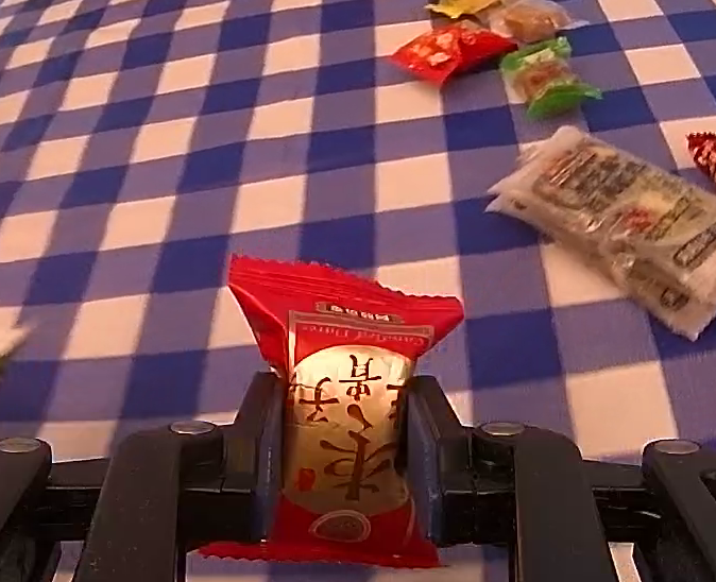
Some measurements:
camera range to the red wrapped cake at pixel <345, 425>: 13.5 centimeters
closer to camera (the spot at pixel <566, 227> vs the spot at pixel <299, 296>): the spot at pixel <299, 296>
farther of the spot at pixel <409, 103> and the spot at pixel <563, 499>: the spot at pixel <409, 103>
